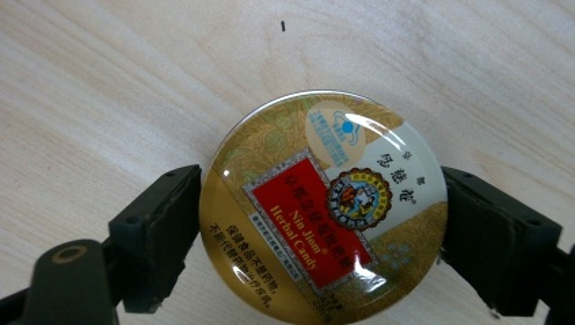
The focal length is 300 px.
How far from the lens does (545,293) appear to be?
0.189 feet

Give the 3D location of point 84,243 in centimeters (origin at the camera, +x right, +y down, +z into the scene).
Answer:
(-4.3, 1.7, 6.2)

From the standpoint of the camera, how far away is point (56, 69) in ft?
0.320

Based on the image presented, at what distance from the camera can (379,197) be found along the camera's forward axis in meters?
0.070

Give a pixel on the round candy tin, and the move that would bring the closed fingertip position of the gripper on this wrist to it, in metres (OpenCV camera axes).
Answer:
[324,203], offset (0.001, 0.005, -0.032)

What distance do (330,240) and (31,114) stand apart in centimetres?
10.9

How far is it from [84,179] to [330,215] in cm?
8.9

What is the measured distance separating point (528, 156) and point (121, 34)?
0.144 meters

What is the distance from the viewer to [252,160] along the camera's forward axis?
69 millimetres

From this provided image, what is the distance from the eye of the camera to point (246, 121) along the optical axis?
6.9cm

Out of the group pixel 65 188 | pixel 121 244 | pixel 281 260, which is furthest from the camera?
pixel 65 188

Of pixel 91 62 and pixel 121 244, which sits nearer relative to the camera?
pixel 121 244

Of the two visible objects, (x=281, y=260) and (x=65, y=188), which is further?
(x=65, y=188)

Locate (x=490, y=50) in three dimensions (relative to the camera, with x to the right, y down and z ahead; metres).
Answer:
(0.066, -0.036, 0.095)

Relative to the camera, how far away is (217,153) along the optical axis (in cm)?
7.1

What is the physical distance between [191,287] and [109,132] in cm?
6.6

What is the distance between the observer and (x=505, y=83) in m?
0.097

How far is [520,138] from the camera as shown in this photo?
0.332 feet
